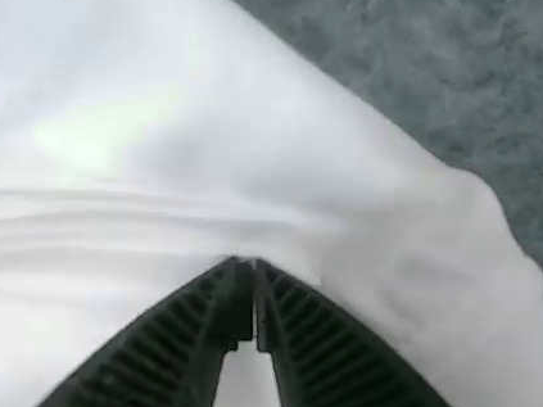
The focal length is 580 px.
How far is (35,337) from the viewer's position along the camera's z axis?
13.1cm

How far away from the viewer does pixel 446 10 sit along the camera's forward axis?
0.098m

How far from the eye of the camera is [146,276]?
0.403 feet

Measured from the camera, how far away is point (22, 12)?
3.95 inches

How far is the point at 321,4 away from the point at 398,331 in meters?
0.069

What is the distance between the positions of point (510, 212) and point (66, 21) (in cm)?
8.9

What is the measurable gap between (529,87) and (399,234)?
3.6 centimetres

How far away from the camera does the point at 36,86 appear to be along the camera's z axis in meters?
0.106

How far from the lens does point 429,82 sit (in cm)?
10.4

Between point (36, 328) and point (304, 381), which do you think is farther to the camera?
point (36, 328)

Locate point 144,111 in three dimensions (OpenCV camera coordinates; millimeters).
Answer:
(-23, -17, 106)

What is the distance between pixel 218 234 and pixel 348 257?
0.088 ft

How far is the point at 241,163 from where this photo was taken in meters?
0.109

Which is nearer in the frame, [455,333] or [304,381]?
[304,381]

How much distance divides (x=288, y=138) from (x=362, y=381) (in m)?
0.044

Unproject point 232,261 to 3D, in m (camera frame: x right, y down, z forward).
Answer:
(-0.008, 0.012, 0.120)

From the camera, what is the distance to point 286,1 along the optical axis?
3.88 inches

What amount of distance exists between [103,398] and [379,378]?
4.4 cm

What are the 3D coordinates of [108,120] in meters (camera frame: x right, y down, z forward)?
(-0.030, -0.015, 0.107)

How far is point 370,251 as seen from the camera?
11.7cm
